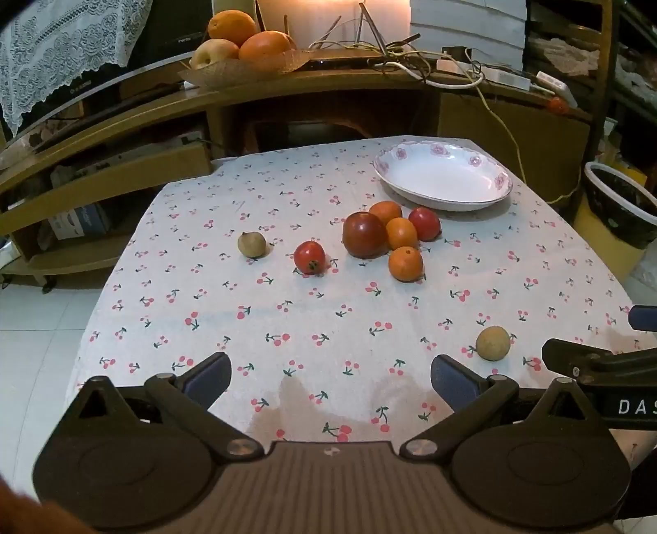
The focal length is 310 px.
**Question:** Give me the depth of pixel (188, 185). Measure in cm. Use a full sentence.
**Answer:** Relative to the camera, pixel (188, 185) sits at a depth of 43.1 cm.

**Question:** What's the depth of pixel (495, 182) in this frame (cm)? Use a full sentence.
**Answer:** Looking through the camera, pixel (495, 182) is about 34.9 cm away.

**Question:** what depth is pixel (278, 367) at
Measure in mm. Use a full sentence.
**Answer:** The distance between the lens and pixel (278, 367) is 213 mm.

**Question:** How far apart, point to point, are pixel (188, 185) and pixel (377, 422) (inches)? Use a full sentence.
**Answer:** Taking depth into account, pixel (188, 185) and pixel (377, 422) are 17.1 in apart.

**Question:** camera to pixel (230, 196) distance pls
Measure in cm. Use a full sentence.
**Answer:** Pixel (230, 196) lies at roughly 38.9 cm from the camera.

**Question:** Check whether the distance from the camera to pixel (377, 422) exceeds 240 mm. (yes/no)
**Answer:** No

